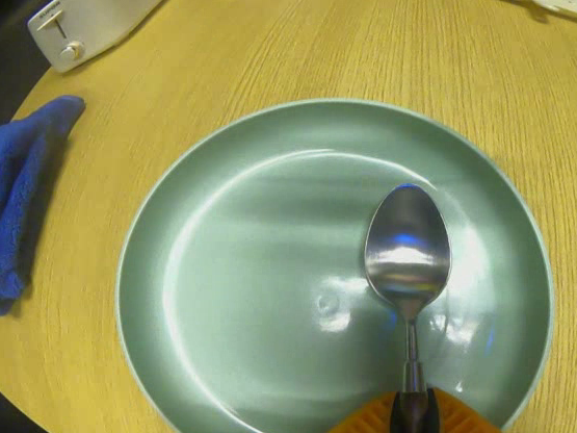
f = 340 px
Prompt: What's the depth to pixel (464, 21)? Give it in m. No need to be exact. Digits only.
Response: 0.21

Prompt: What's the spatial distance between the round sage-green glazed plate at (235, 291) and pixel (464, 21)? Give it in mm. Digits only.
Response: 286

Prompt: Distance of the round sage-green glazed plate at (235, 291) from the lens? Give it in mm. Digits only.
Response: 150

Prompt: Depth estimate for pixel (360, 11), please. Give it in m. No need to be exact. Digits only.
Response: 0.23

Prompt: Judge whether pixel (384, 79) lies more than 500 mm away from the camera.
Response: No

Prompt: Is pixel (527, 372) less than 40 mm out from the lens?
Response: No

